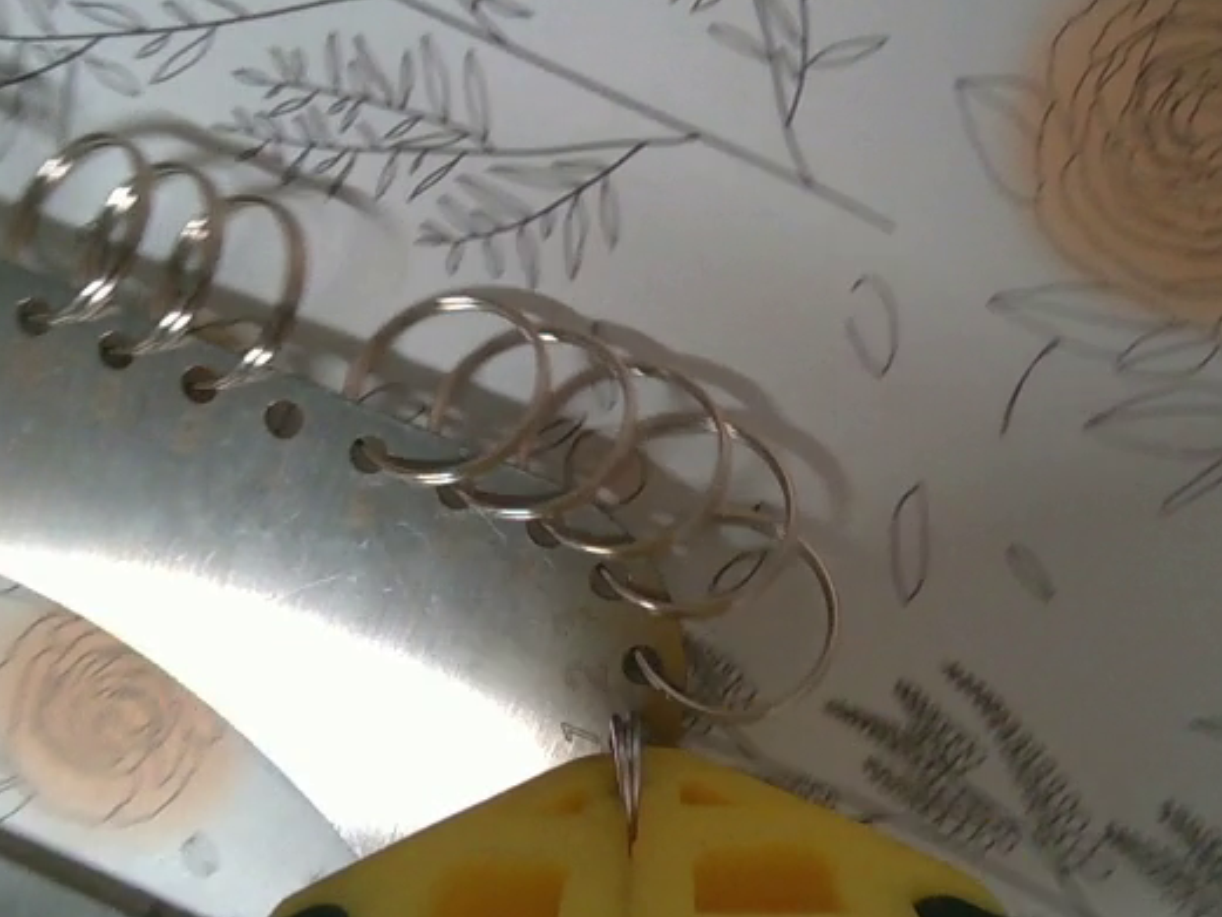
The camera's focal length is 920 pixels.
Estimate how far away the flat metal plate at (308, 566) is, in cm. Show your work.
Real size ≈ 3.7 cm
Edges: (138, 650), (308, 382)
Size in the image = √((308 − 138)² + (650 − 382)²) = 317 px
Distance = focal length × real size ÷ size in the image = 920 × 3.7 ÷ 317 = 10.7 cm
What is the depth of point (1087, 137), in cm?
10.2
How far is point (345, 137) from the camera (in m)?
0.106
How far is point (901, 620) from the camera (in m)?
0.103
